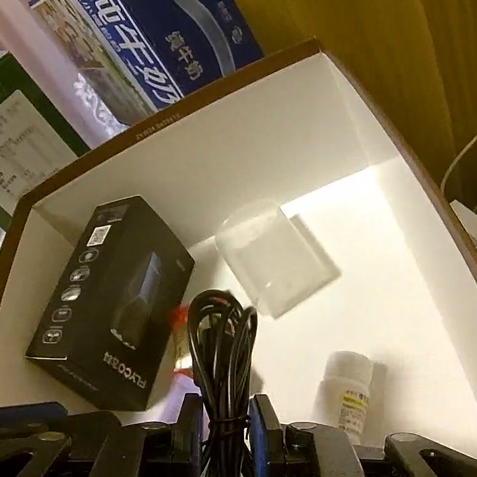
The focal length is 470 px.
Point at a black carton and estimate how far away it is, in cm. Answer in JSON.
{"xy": [103, 331], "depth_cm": 27.3}
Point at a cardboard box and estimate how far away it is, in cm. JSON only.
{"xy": [148, 20], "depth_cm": 31.9}
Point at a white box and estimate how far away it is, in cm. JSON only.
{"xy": [286, 129], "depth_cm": 30.0}
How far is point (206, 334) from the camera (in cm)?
15.0
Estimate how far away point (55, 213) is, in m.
0.33
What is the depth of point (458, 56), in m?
0.54
